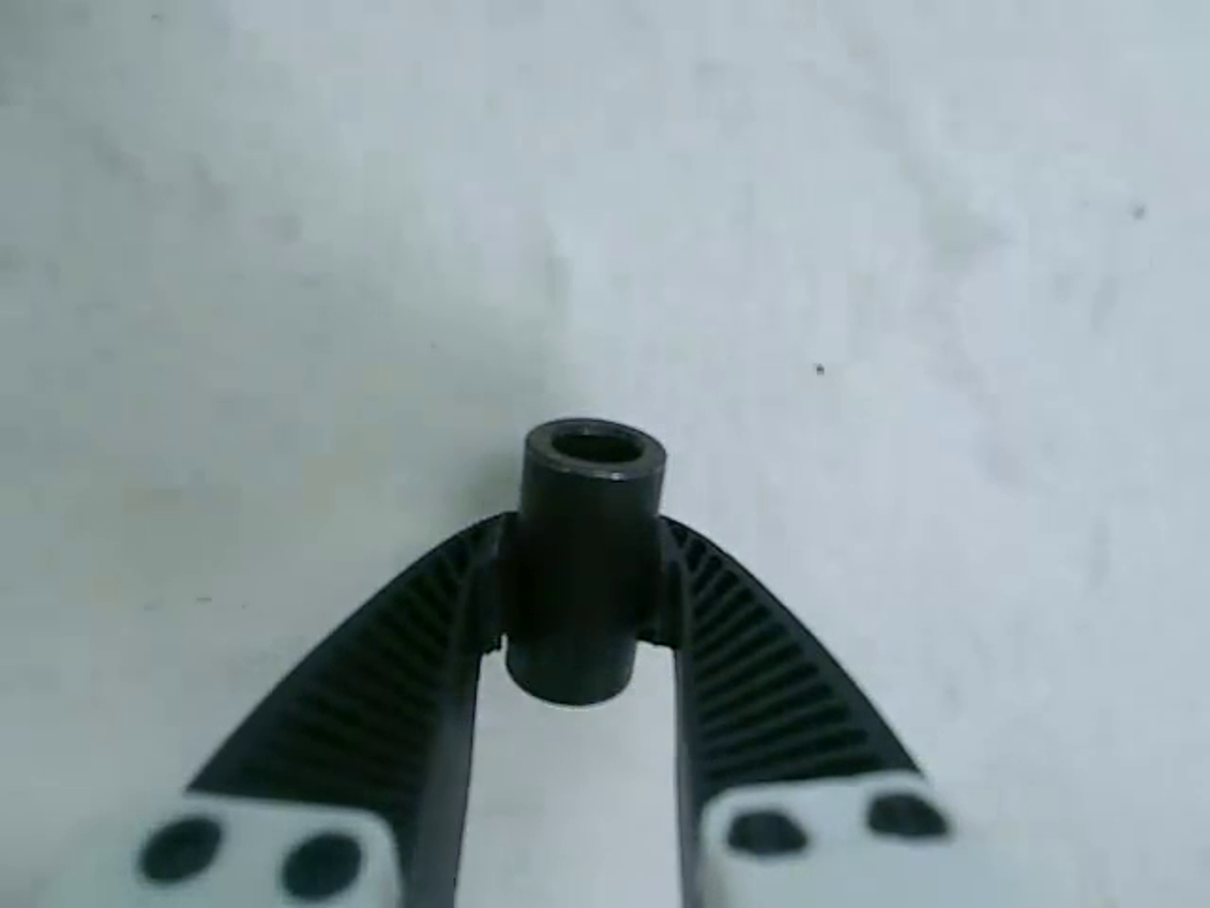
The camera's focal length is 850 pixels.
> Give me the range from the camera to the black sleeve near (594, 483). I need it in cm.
11 centimeters
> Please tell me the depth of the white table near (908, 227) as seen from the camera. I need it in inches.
5 inches
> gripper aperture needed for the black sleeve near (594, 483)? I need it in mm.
23 millimeters
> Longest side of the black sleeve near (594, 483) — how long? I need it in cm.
4 centimeters
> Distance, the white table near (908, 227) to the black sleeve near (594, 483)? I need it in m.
0.06 meters
